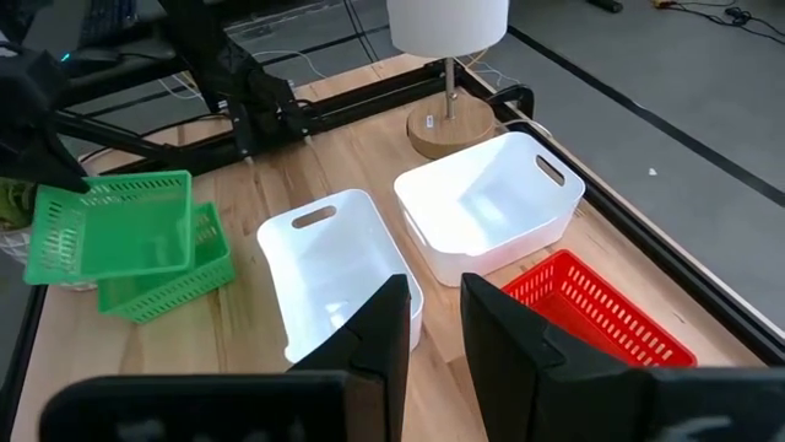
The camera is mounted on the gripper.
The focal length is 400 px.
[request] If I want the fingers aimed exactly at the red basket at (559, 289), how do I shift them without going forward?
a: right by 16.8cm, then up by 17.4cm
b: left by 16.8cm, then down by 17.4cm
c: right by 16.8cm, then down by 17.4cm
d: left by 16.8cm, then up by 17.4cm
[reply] c: right by 16.8cm, then down by 17.4cm
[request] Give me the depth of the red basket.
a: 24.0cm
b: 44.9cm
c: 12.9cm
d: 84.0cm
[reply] b: 44.9cm
